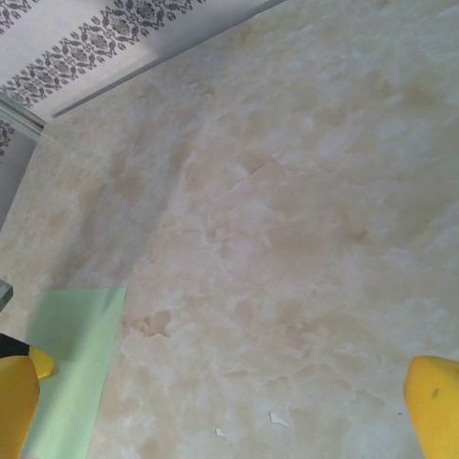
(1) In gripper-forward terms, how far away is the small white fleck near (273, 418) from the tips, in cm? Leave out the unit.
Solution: 12.3
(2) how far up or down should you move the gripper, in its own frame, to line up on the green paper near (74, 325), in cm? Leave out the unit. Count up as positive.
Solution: -24.1
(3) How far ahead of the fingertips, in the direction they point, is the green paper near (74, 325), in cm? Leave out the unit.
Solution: 31.1
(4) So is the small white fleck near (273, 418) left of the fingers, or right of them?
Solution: right
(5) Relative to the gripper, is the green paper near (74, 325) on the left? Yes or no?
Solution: yes
